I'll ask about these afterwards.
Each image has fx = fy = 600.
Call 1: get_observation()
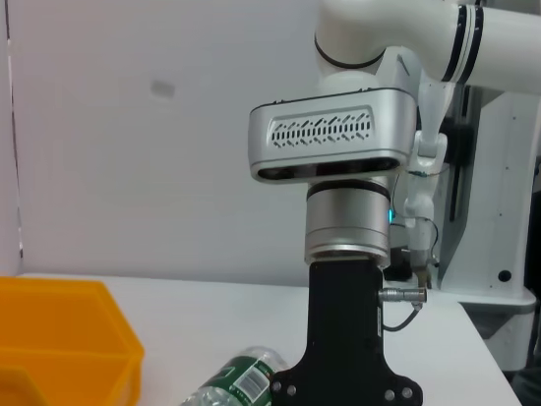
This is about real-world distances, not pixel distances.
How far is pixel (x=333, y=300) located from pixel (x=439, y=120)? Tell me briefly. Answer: Around 155.7 cm.
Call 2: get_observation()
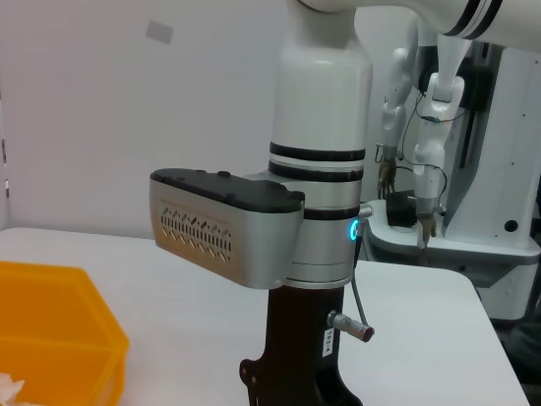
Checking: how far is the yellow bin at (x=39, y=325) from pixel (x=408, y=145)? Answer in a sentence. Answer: I get 196.6 cm.
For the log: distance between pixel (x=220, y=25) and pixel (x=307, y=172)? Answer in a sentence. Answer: That's roughly 41.2 cm.
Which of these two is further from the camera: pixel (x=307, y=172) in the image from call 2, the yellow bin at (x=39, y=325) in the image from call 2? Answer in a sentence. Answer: The yellow bin at (x=39, y=325) in the image from call 2 is further.
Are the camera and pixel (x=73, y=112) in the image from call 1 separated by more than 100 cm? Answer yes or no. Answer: no
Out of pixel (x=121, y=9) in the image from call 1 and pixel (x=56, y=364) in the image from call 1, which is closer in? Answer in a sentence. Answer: It's pixel (x=56, y=364) in the image from call 1.
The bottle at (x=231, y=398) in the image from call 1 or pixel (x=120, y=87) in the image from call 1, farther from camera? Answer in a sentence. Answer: The farther one is pixel (x=120, y=87) in the image from call 1.
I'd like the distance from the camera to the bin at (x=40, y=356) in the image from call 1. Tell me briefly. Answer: Around 49.1 cm.
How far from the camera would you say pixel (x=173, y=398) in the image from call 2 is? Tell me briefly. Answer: 49.2 cm, roughly.
